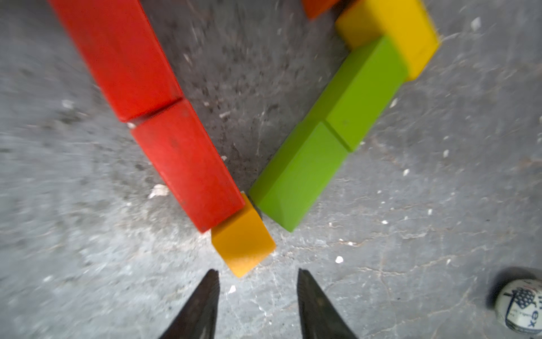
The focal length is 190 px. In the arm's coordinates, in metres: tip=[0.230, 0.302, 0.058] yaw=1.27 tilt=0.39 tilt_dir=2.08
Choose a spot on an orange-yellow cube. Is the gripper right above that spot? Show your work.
Orange-yellow cube: pixel (243, 238)
Spot straight below the gripper: (256, 256)
Offset right in the image ~ -0.008 m
Offset up in the image ~ 0.012 m
Image right, in the arm's axes = (cos(yaw), sin(yaw)) = (cos(1.27), sin(1.27)) = (0.296, 0.955)
Image up, in the arm's axes = (-sin(yaw), cos(yaw)) = (-0.955, 0.296)
Move = offset right * image right + offset up * image up = -0.008 * (0.296, 0.955) + 0.012 * (-0.955, 0.296) = (-0.014, -0.004) m
Target = tip + move = (0.230, 0.302) + (-0.014, -0.004) = (0.216, 0.298) m
Length of the move = sqrt((-0.014)**2 + (-0.004)**2) = 0.015 m
Lined up (within 0.02 m)? 0.015 < 0.02, so yes
